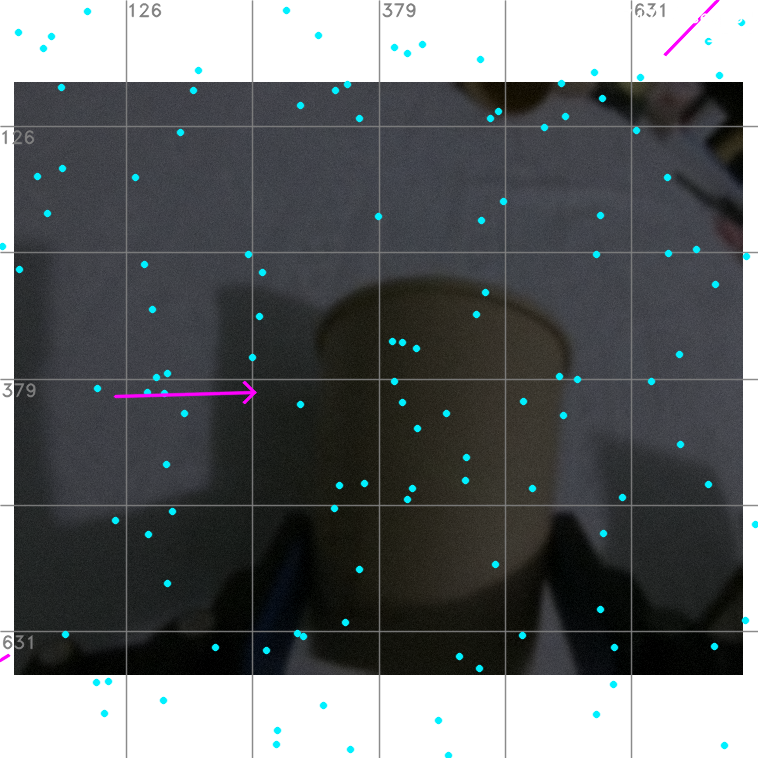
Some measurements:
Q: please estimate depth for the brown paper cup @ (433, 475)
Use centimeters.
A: 10.2
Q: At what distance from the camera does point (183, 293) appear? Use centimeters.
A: 16.8
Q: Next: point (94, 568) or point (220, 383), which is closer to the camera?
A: point (94, 568)
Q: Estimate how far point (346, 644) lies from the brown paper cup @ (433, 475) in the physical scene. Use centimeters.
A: 4.1
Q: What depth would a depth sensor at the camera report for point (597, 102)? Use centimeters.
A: 46.7
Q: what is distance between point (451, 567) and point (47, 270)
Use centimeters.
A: 16.4
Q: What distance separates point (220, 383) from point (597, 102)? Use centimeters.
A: 52.9
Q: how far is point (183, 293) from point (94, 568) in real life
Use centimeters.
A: 9.7
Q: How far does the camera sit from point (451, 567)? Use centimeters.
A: 9.5
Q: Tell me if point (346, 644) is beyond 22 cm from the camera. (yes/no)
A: No.
